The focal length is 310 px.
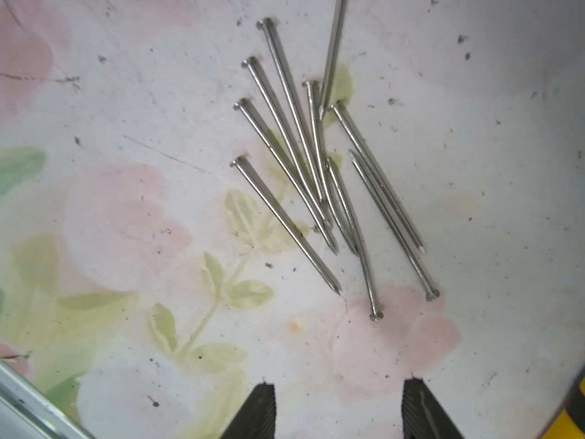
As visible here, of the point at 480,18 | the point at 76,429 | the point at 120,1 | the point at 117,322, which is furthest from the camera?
the point at 76,429

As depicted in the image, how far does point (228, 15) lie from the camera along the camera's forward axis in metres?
0.131

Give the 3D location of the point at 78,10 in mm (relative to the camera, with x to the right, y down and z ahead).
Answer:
(-87, -80, 142)

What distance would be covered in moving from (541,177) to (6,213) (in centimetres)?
25.0

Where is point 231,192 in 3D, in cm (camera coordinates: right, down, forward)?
(-2.6, -1.2, 14.7)

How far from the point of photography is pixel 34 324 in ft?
0.600

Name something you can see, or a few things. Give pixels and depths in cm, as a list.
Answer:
- nails (318, 168): 13.7 cm

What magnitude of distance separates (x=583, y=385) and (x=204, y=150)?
207 mm

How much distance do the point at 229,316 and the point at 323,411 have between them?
0.070 meters

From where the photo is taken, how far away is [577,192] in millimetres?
118

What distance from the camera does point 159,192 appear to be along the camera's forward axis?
0.153 meters

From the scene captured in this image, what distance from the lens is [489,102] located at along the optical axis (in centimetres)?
11.8

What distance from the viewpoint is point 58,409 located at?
0.637 ft

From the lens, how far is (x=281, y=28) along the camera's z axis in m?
0.128

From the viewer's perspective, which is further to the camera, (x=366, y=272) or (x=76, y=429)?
(x=76, y=429)

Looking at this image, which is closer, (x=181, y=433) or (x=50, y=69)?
(x=50, y=69)

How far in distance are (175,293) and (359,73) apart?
0.131 meters

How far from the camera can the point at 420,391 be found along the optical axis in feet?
0.266
